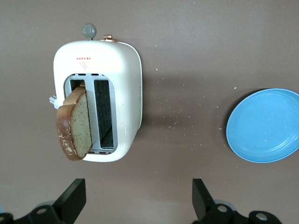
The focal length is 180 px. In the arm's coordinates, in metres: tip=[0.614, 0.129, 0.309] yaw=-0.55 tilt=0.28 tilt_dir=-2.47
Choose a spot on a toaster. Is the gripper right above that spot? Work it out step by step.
Toaster: at (119, 92)
Where the gripper would land: (159, 95)
Gap right in the image: about -0.056 m
Gap up in the image: about 0.044 m
Image right, in the arm's axes = (cos(yaw), sin(yaw)) = (cos(-0.55), sin(-0.55)) = (0.853, -0.523)
Image up, in the arm's axes = (-sin(yaw), cos(yaw)) = (0.523, 0.853)
Move = gap right * image right + gap up * image up = -0.056 * (0.853, -0.523) + 0.044 * (0.523, 0.853) = (-0.025, 0.067) m
New position = tip + move = (0.614, 0.129) + (-0.025, 0.067) = (0.589, 0.196) m
Distance to move = sqrt((-0.025)^2 + 0.067^2) = 0.072 m
Lined up (within 0.02 m)? 0.072 >= 0.02, so no
